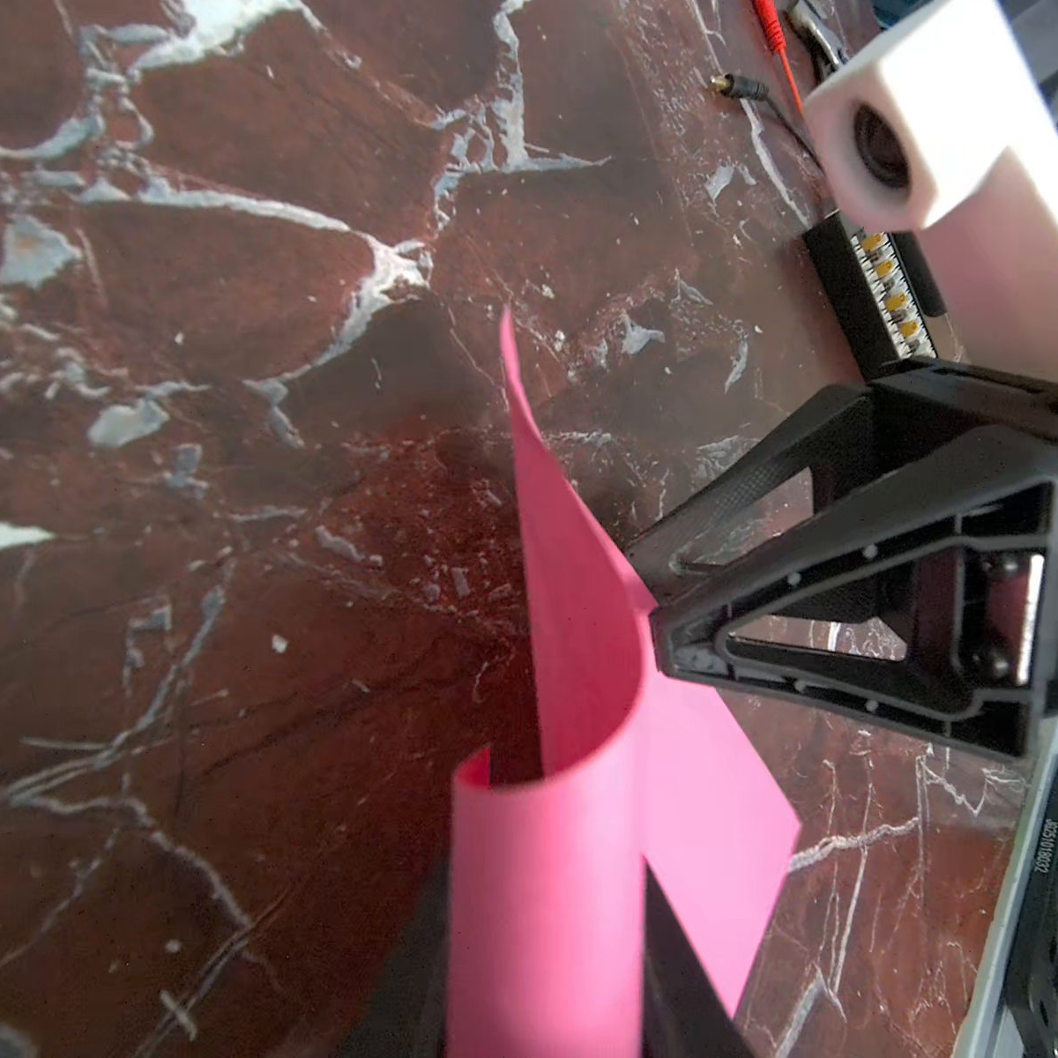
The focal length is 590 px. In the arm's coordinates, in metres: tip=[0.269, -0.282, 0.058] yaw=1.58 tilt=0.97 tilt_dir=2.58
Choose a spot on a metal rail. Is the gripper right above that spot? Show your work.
Metal rail: at (995, 953)
Going straight down, the gripper lands at: (410, 824)
Offset right in the picture: about 0.317 m
Offset up in the picture: about -0.083 m
Picture right, in the arm's axes = (cos(yaw), sin(yaw)) = (cos(1.58), sin(1.58)) = (-0.009, 1.000)
Picture up, in the arm's axes = (-sin(yaw), cos(yaw)) = (-1.000, -0.009)
Move = offset right * picture right + offset up * picture up = 0.317 * (-0.009, 1.000) + (-0.083) * (-1.000, -0.009) = (0.080, 0.318) m
New position = tip + move = (0.269, -0.282) + (0.080, 0.318) = (0.349, 0.036) m
Distance to move = sqrt(0.080^2 + 0.318^2) = 0.328 m
Lined up (within 0.02 m)? 0.328 >= 0.02, so no
